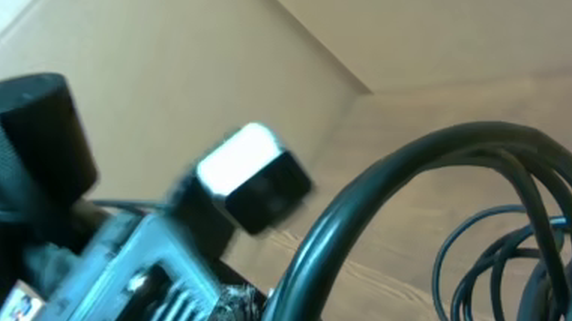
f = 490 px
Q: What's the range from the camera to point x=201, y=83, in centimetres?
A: That's 103 centimetres.
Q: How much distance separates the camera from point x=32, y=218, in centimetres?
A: Roughly 23 centimetres from the viewpoint.
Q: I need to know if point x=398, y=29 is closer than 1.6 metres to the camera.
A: yes
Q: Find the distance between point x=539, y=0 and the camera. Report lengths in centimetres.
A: It's 62 centimetres away.
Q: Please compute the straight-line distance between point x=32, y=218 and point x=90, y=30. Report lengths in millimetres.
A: I get 812 millimetres.
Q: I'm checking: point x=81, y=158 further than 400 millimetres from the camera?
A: no
